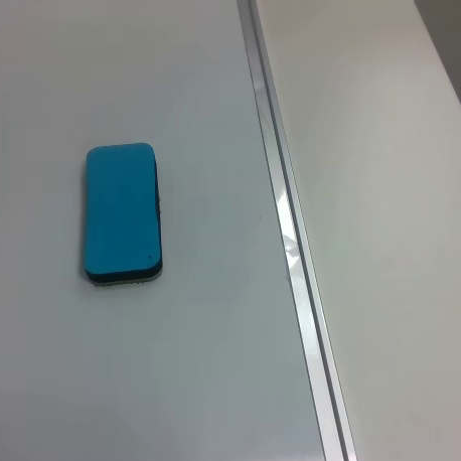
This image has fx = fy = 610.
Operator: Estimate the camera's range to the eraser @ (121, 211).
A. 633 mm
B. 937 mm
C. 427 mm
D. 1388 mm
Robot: C. 427 mm
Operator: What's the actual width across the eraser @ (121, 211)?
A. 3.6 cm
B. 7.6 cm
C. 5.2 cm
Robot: C. 5.2 cm
